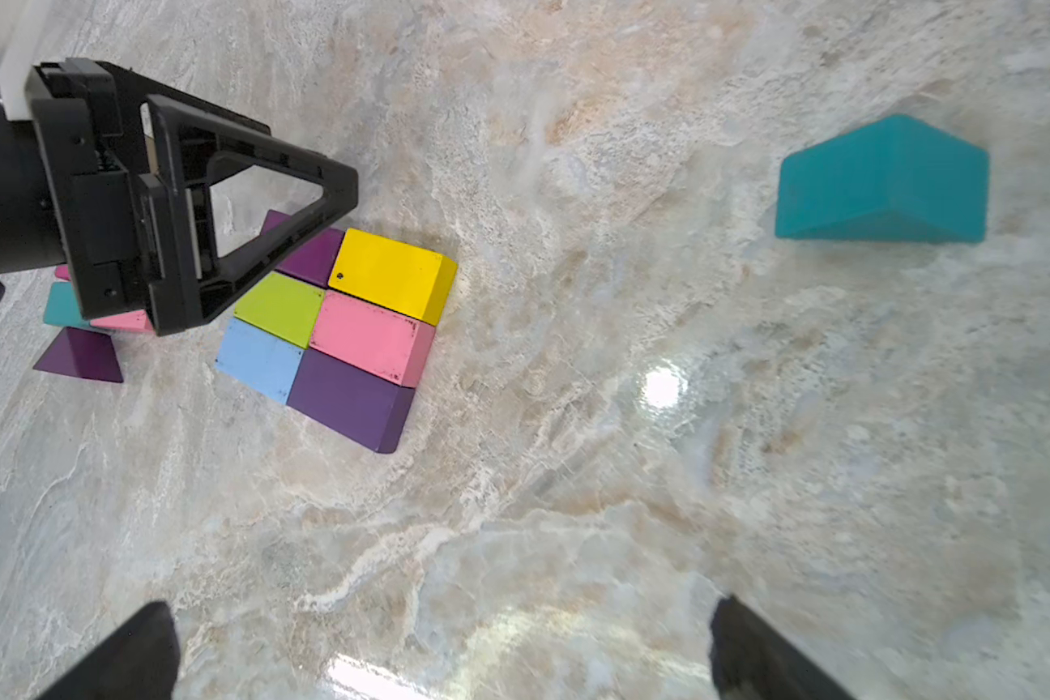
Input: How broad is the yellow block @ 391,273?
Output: I'd estimate 3.0 cm.
